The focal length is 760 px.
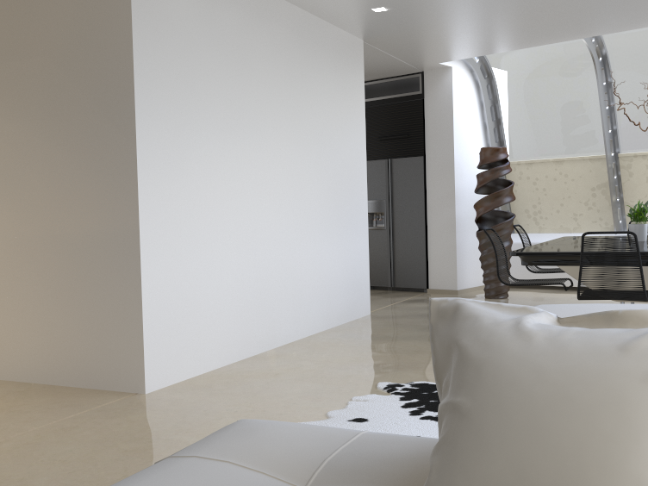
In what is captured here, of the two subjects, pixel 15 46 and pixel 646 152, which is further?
pixel 646 152

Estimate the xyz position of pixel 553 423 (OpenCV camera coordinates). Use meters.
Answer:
(0.32, 0.25, 1.07)

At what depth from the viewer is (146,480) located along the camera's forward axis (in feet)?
5.70

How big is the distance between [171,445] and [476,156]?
7.45 metres

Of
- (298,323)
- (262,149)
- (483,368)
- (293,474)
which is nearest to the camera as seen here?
(483,368)

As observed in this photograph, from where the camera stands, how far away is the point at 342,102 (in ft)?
24.8

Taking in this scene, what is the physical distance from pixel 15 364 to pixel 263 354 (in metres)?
1.82

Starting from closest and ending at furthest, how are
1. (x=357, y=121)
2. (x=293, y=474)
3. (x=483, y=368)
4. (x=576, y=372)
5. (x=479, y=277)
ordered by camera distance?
(x=576, y=372) → (x=483, y=368) → (x=293, y=474) → (x=357, y=121) → (x=479, y=277)

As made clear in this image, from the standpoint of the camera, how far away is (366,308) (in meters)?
8.07

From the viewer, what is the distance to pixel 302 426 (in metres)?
2.15

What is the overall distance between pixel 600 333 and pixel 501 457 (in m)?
0.24

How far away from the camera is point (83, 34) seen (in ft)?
15.7

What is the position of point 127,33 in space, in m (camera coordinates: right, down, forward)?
(-1.20, -1.28, 4.64)

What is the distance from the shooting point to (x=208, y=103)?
17.7ft

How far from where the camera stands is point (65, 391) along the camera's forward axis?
483 cm

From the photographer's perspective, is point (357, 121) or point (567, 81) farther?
point (567, 81)

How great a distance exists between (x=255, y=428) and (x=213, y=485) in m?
0.41

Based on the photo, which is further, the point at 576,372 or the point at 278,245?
the point at 278,245

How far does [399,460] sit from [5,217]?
13.5 feet

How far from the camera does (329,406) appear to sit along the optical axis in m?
4.31

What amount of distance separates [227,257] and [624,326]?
453 centimetres

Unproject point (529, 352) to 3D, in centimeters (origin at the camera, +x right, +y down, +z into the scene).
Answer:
(31, 17, 117)

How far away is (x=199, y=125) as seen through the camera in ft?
17.3
